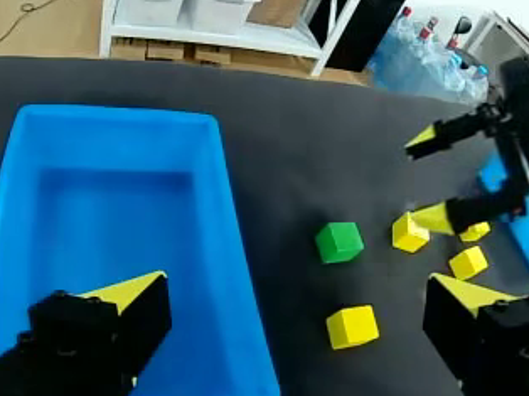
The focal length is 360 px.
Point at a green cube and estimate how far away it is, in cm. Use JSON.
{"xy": [337, 241], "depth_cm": 31.3}
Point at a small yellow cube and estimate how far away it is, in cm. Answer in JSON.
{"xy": [408, 235], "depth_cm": 35.5}
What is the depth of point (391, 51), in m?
1.96
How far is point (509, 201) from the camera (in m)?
0.24
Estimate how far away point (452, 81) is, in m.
1.74
